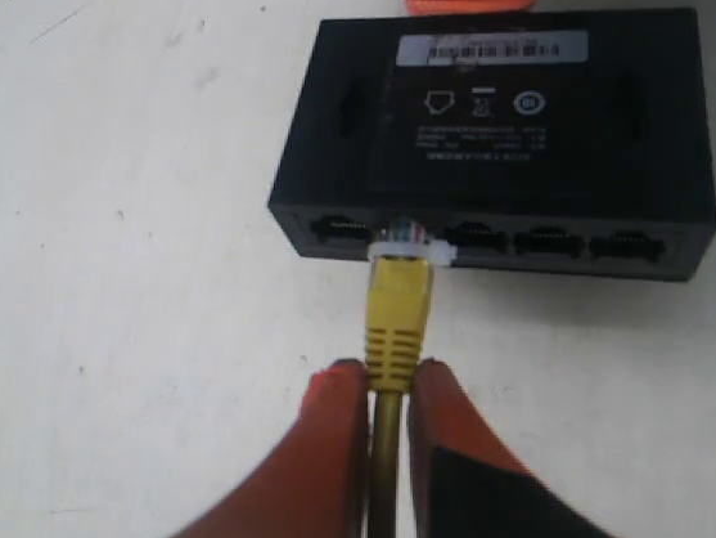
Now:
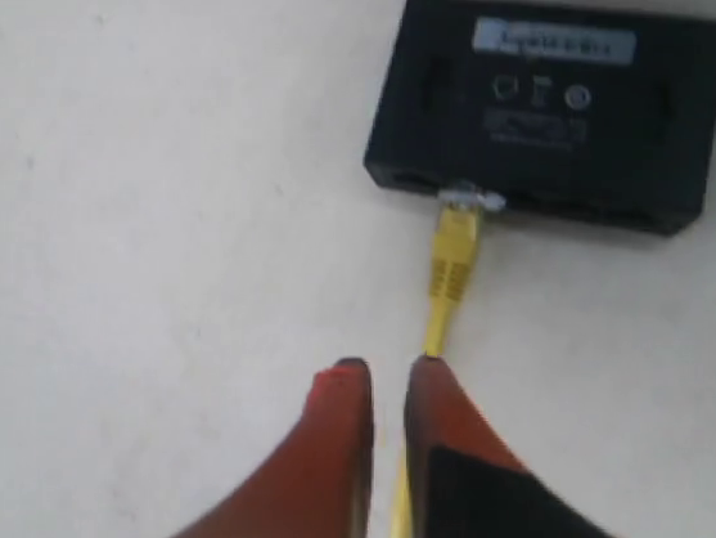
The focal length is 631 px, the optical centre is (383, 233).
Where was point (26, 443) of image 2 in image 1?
out of view
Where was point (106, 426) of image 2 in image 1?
out of view
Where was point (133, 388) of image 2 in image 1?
out of view
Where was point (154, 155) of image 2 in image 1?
[179, 365]
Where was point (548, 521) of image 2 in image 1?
on the gripper
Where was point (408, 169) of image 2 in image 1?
moved
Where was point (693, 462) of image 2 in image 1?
out of view
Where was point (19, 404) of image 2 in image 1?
out of view
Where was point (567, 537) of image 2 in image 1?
on the gripper
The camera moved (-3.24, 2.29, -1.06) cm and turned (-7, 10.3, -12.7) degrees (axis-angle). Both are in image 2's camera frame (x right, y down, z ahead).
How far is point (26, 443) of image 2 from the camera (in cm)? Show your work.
In image 1: out of view, so can't triangulate
Depth ≈ 18.1 cm
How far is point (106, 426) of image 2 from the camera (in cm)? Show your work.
In image 1: out of view, so can't triangulate
Depth ≈ 17.9 cm
